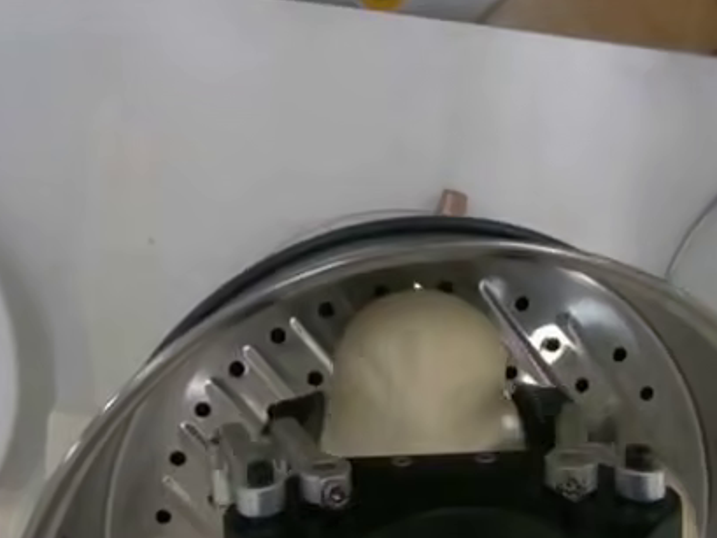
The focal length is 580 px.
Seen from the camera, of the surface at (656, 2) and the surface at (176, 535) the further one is the surface at (656, 2).
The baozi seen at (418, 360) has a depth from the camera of 237 mm.
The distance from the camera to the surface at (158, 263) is 391 mm.
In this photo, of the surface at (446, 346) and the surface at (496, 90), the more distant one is the surface at (496, 90).
